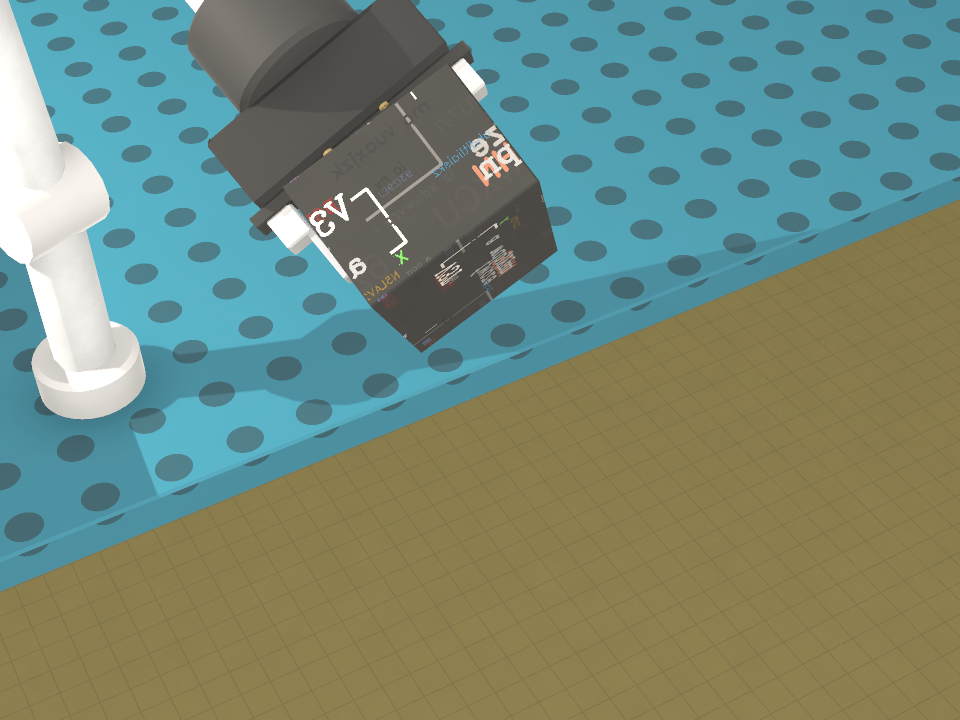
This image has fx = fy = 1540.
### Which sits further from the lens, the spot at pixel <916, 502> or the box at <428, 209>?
the spot at pixel <916, 502>

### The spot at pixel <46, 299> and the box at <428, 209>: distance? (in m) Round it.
0.5 meters

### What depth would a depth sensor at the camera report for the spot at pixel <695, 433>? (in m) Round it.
2.1 meters

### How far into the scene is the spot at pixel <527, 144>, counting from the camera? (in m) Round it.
1.3 meters

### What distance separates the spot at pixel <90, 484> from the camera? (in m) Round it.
1.1 meters

